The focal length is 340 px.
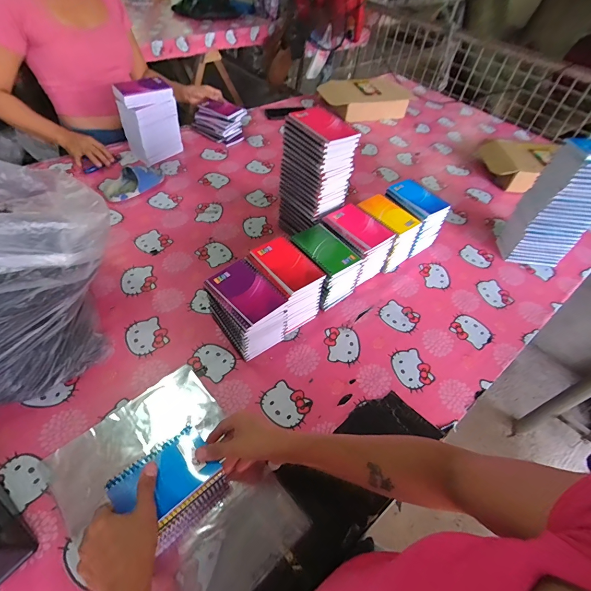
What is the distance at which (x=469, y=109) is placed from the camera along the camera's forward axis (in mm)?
1613

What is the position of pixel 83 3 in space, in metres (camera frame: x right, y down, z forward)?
(-0.607, -0.836, 0.985)

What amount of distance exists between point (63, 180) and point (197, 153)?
559mm

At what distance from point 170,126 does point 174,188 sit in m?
0.205

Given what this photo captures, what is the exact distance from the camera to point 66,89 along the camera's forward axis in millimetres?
1058

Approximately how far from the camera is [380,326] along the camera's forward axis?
753 mm

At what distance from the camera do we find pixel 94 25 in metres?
1.029

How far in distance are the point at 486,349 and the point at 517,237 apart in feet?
1.266

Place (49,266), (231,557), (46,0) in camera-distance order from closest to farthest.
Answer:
(231,557) < (49,266) < (46,0)

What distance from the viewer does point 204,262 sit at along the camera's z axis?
2.701 feet

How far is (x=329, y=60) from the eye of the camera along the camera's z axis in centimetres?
203.3

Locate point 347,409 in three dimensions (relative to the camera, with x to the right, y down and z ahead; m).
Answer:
(0.094, 0.204, 0.619)

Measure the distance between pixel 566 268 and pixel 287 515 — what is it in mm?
970

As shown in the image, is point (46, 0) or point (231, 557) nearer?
point (231, 557)

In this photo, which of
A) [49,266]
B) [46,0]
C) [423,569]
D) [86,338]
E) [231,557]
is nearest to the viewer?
[423,569]

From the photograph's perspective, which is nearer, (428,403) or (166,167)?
(428,403)

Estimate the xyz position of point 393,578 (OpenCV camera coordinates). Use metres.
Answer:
(0.080, 0.232, 0.281)

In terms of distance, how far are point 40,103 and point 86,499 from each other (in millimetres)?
1255

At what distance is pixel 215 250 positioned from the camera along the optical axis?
2.775 ft

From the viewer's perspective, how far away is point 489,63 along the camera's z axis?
1570 millimetres

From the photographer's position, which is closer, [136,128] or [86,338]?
[86,338]

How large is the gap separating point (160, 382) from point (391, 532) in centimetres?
56.7

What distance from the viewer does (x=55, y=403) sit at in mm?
584
